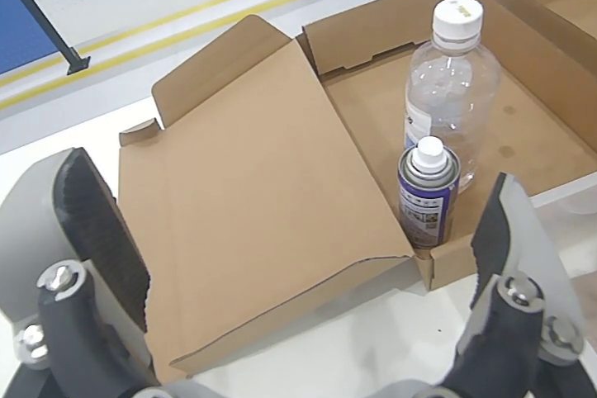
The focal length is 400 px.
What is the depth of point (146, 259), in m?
0.395
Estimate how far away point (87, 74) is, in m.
2.308
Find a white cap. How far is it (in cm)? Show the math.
Location: (458, 17)
Edge pixels: (433, 21), (481, 21)
Apparent size = 481 - 433 = 48 px
Actual size: about 2.9 cm
Depth = focal length * actual size / apparent size = 400 * 2.9 / 48 = 24.2 cm
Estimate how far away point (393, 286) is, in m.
0.332
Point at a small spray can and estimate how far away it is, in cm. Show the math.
Location: (429, 172)
Edge pixels: (400, 192), (457, 192)
Apparent size = 457 - 400 = 57 px
Actual size: about 4.0 cm
Depth = focal length * actual size / apparent size = 400 * 4.0 / 57 = 28.1 cm
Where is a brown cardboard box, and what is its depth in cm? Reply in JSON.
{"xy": [260, 201], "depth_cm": 37.0}
